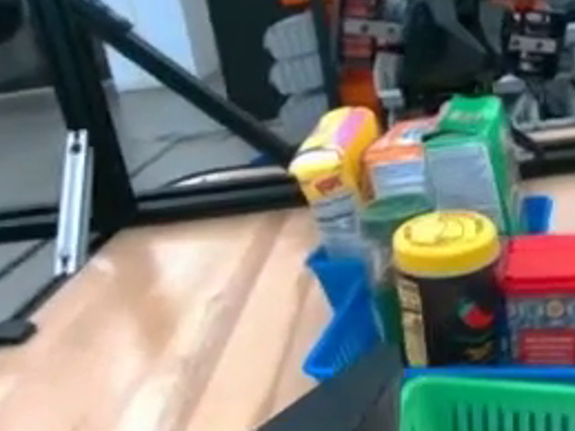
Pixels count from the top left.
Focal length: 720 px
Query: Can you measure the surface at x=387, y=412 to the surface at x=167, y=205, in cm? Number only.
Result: 60
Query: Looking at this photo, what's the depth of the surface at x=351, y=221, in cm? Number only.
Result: 38
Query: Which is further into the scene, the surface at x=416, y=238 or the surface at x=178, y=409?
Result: surface at x=178, y=409
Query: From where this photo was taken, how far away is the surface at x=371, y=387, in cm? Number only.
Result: 9
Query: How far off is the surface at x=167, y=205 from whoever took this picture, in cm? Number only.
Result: 68
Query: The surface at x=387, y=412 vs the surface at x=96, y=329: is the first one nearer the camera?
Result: Yes
